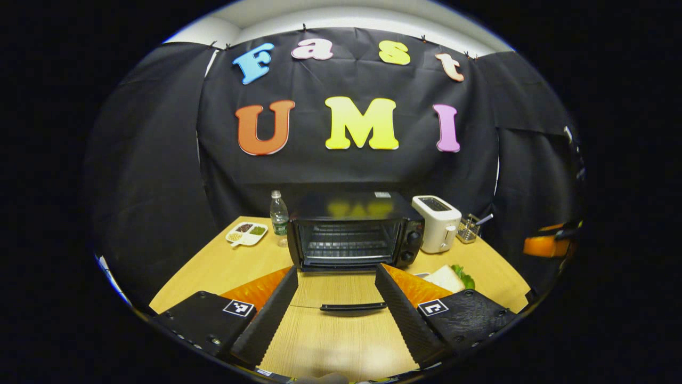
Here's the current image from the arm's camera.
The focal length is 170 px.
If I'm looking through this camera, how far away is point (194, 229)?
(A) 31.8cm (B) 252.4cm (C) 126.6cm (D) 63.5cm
(D) 63.5cm
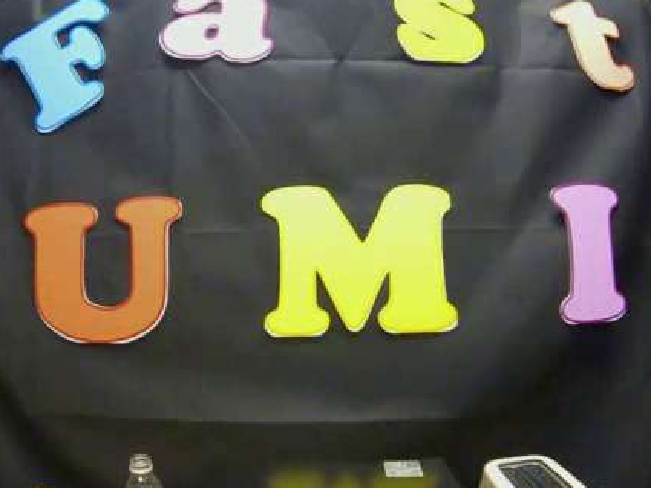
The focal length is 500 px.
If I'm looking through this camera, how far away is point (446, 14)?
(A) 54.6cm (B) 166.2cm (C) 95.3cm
(C) 95.3cm
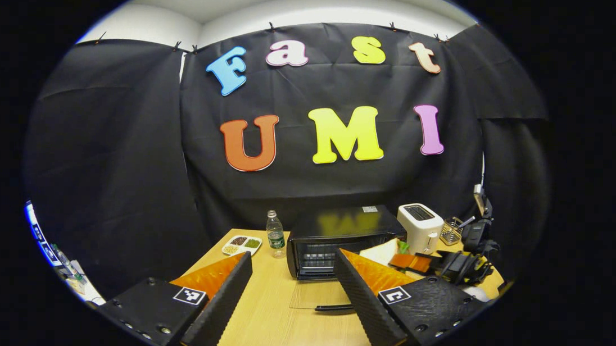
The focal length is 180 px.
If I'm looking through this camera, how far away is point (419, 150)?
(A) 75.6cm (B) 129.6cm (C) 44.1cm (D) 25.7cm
(A) 75.6cm
